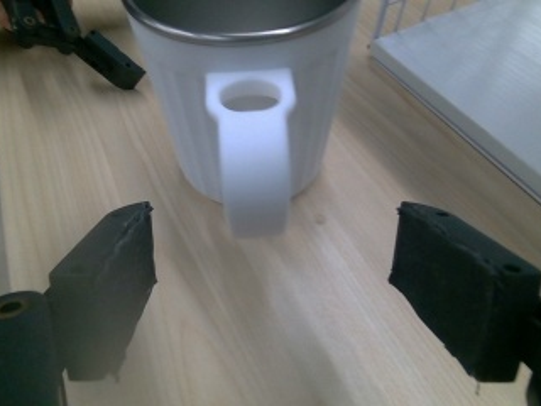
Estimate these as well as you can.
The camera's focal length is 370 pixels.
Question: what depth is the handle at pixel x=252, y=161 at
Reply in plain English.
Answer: Along the camera's viewing axis, the handle at pixel x=252, y=161 is 10.1 cm out.

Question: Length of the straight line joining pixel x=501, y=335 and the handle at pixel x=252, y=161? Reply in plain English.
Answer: In the real scene, pixel x=501, y=335 and the handle at pixel x=252, y=161 are separated by 6.7 cm, point to point.

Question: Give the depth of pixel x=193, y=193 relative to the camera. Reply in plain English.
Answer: Pixel x=193, y=193 has a depth from the camera of 20.1 cm.

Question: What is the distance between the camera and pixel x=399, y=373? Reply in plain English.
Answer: Relative to the camera, pixel x=399, y=373 sits at a depth of 15.1 cm.

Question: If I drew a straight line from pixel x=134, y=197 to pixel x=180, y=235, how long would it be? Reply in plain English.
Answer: The real-world distance between pixel x=134, y=197 and pixel x=180, y=235 is approximately 3.8 cm.

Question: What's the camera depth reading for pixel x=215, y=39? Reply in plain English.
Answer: The camera's distance to pixel x=215, y=39 comes out to 10.5 cm.

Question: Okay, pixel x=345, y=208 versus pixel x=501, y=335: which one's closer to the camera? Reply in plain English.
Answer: Comparing pixel x=345, y=208 and pixel x=501, y=335, the smaller distance from the camera belongs to pixel x=501, y=335.

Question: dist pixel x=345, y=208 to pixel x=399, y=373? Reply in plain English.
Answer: Straight-line distance, pixel x=345, y=208 to pixel x=399, y=373: 7.9 cm.

